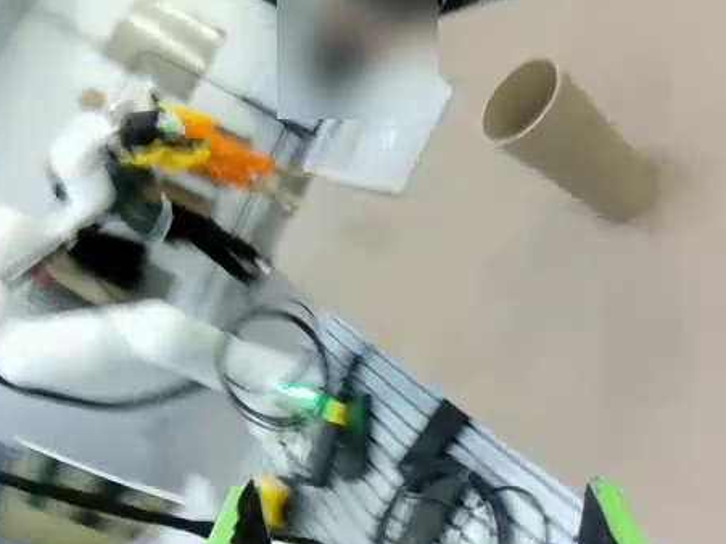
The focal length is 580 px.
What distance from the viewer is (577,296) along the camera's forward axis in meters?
0.517

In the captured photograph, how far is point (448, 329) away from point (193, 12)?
13.723 ft

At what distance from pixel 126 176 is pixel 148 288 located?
0.983 m

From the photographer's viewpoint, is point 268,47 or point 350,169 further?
point 268,47

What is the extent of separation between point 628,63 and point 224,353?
79.4cm

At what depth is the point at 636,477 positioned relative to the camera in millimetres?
390

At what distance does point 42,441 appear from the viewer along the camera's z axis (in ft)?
13.378

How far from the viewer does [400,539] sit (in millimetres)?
748

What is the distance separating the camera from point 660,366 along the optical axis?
0.414m

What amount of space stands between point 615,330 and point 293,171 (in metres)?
4.059

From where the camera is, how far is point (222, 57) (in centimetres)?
419.4

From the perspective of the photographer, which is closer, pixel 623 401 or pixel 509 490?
pixel 623 401

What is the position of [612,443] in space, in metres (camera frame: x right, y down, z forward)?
(0.198, 0.135, 0.422)

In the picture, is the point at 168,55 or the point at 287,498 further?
the point at 168,55

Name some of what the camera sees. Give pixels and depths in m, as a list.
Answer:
- cup (570,142): 0.433 m

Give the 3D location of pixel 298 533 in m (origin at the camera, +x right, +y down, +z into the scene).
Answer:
(-0.125, 0.471, 0.987)

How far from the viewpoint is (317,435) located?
1.002 metres

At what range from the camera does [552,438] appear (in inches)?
18.58
